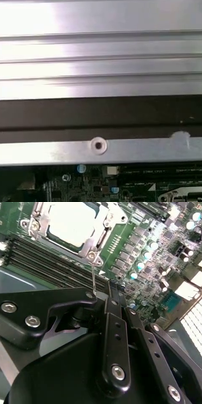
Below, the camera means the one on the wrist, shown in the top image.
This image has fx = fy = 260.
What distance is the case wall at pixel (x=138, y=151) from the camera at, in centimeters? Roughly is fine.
7 centimeters
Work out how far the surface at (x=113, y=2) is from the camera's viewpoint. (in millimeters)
255 millimeters
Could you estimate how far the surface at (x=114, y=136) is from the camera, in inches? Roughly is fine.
3 inches
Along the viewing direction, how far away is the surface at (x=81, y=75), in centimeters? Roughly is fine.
26 centimeters
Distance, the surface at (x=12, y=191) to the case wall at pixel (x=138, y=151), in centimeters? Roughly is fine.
12 centimeters
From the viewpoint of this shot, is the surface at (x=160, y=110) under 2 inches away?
no
